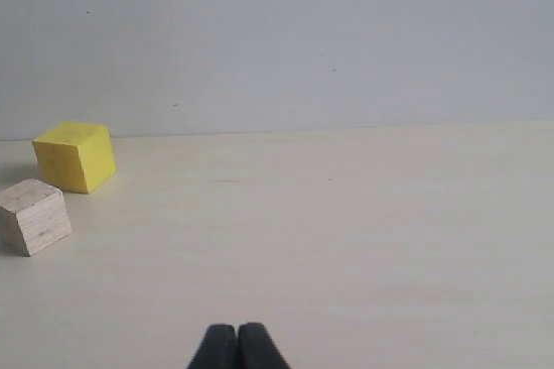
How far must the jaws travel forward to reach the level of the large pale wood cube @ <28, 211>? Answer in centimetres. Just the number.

33

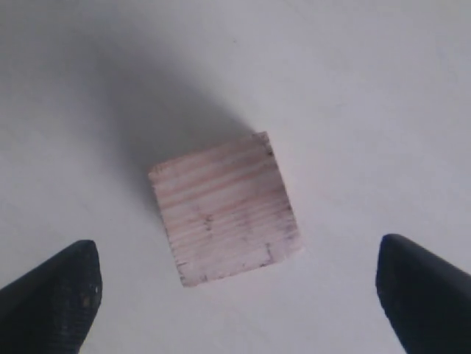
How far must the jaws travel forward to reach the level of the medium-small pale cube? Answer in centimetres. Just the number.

2

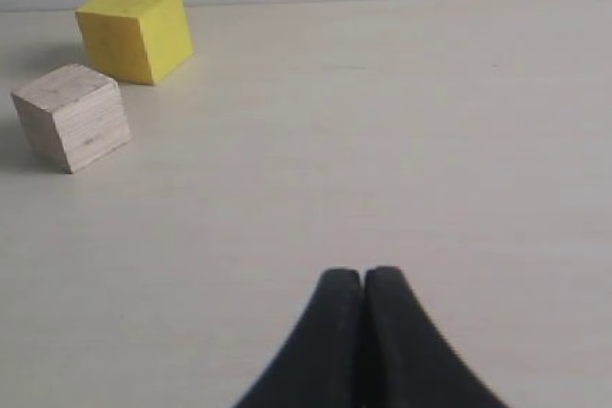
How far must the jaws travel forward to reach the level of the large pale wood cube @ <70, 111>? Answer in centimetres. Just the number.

33

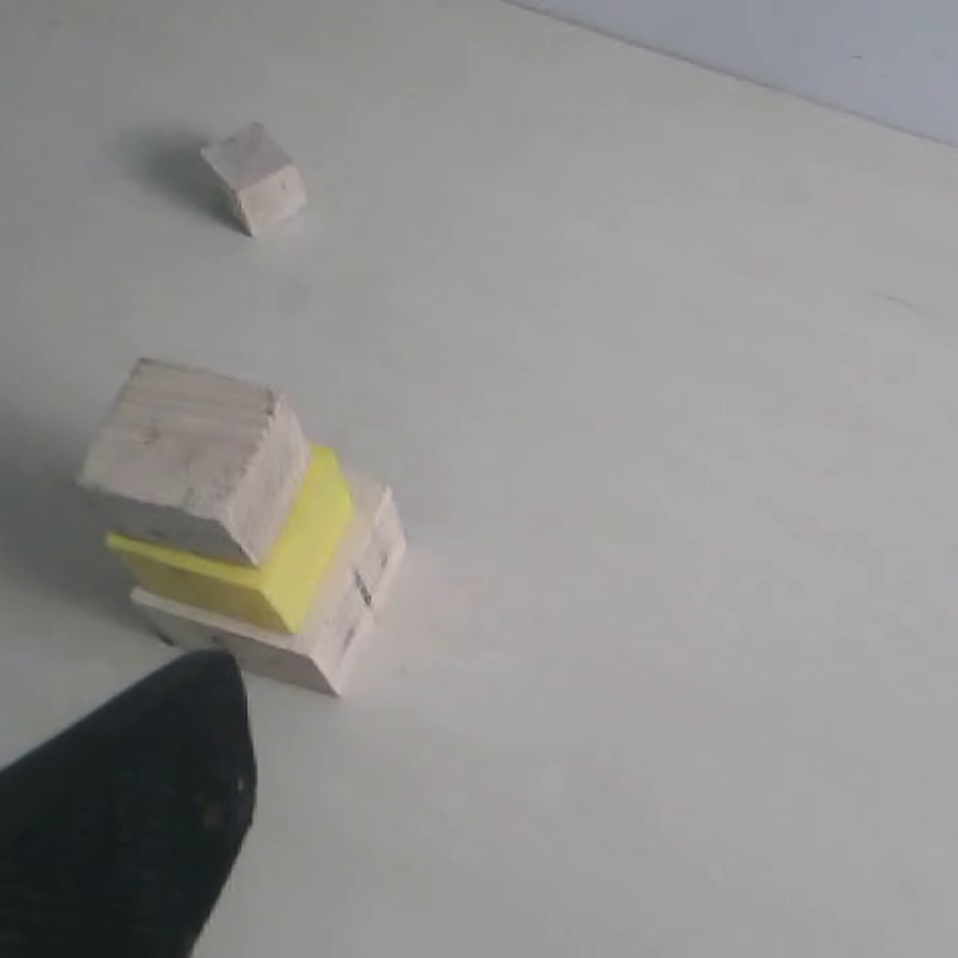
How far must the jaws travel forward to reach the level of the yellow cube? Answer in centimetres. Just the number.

22

